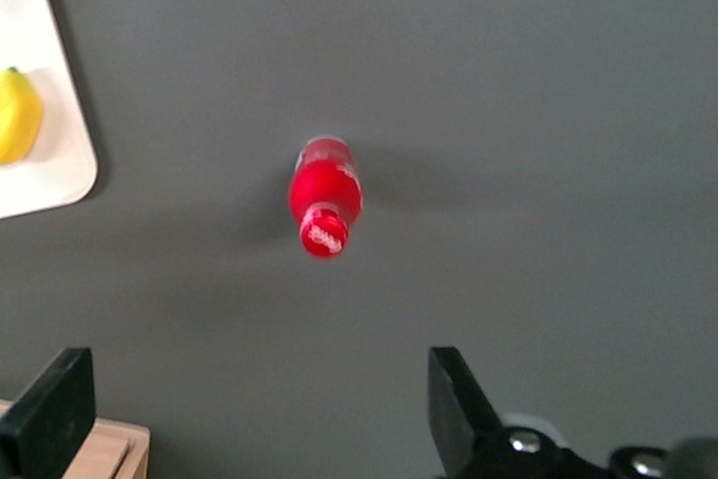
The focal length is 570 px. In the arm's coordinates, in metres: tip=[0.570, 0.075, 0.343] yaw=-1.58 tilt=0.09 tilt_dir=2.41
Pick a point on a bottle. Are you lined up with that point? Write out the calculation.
Bottle: at (324, 187)
Going straight down, the gripper lands at: (300, 160)
Error right in the image ≈ 0.018 m
Error up in the image ≈ -0.005 m
Image right, in the arm's axes = (cos(yaw), sin(yaw)) = (cos(-1.58), sin(-1.58)) = (-0.009, -1.000)
Image up, in the arm's axes = (-sin(yaw), cos(yaw)) = (1.000, -0.009)
Move = error right × image right + error up × image up = 0.018 × (-0.009, -1.000) + (-0.005) × (1.000, -0.009) = (-0.005, -0.018) m
Target = tip + move = (0.570, 0.075) + (-0.005, -0.018) = (0.565, 0.057) m
Length of the move = √((-0.005)² + (-0.018)²) = 0.019 m
Lined up (within 0.02 m)? 0.019 < 0.02, so yes
